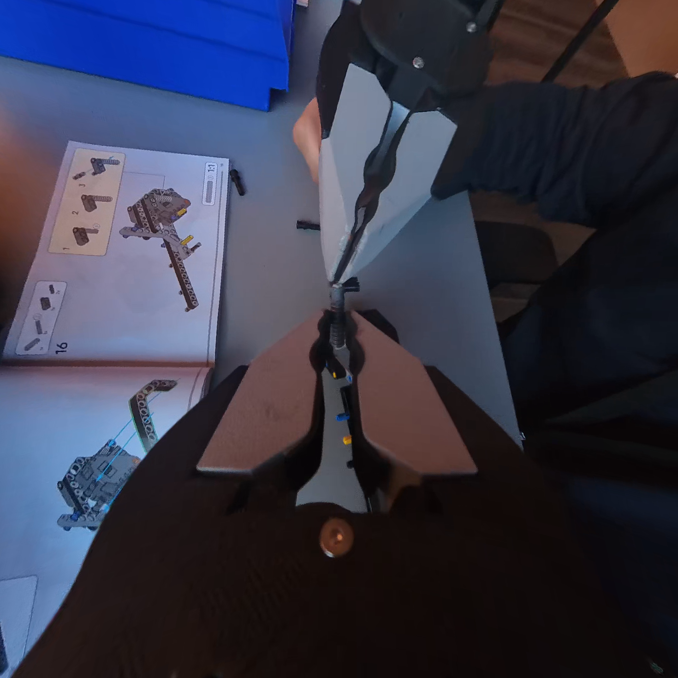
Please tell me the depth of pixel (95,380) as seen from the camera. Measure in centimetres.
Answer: 17.0 cm, roughly.
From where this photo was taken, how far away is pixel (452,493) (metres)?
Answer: I'd estimate 0.060 m.
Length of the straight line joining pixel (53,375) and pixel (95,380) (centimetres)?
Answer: The distance is about 2.4 cm.
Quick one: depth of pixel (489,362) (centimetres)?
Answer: I'd say 26.1 cm.
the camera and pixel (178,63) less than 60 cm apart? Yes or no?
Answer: yes
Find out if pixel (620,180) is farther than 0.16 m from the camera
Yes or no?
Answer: yes
